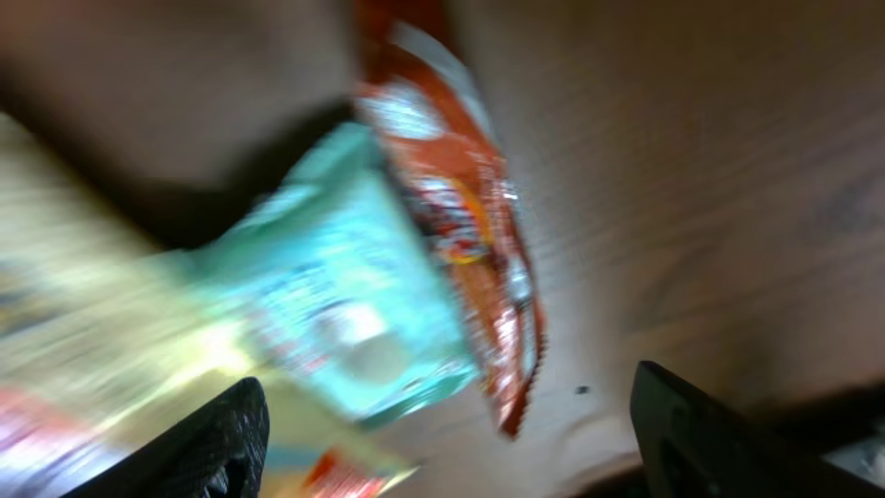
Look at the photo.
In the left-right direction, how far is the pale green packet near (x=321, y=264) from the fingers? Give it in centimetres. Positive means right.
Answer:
-3.6
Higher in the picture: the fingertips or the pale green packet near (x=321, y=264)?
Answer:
the pale green packet near (x=321, y=264)
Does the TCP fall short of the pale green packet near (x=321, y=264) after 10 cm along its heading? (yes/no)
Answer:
no
